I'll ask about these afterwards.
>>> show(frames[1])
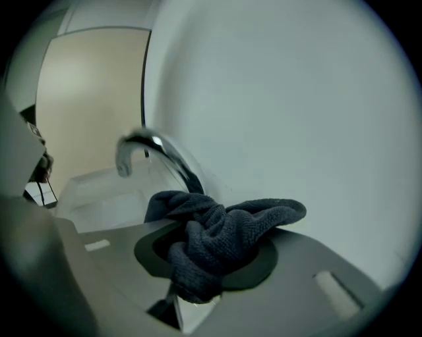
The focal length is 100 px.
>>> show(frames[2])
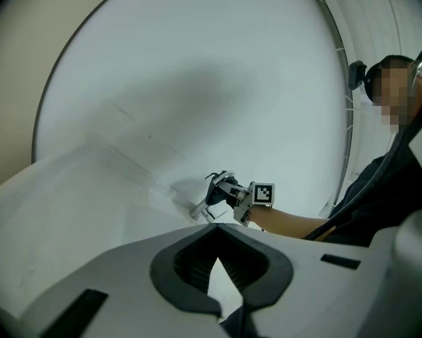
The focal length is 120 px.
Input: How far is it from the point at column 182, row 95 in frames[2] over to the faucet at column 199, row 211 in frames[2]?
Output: about 18.6 inches
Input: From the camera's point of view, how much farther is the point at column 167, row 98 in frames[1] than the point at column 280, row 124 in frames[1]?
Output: about 8.3 inches
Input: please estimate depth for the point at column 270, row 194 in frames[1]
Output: about 5.0 inches
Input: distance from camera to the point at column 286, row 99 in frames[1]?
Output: about 3.3 inches
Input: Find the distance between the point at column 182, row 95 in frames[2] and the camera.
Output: about 14.3 inches
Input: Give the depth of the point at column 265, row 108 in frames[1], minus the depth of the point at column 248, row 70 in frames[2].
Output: -11.2 inches
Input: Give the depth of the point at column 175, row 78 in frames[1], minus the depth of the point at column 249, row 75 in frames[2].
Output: -6.2 inches
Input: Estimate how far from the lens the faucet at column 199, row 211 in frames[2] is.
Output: about 20.1 inches
